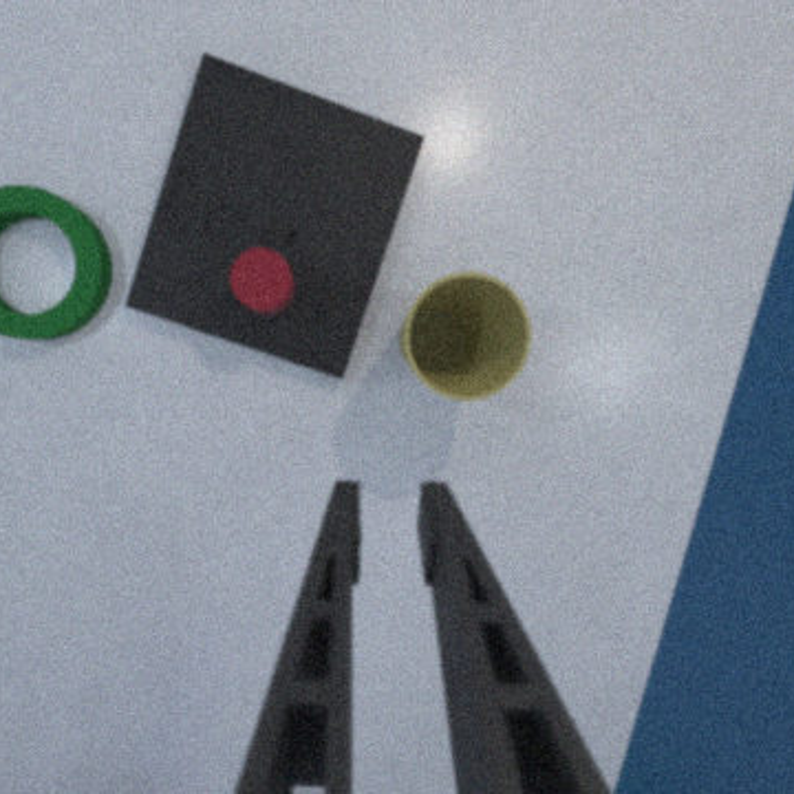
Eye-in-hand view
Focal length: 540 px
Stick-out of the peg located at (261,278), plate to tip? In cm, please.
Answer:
5.0 cm
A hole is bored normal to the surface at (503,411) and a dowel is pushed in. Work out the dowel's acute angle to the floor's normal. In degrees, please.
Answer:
0°
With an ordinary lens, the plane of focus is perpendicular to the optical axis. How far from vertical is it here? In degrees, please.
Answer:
80°
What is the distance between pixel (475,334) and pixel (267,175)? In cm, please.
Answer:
20.2 cm
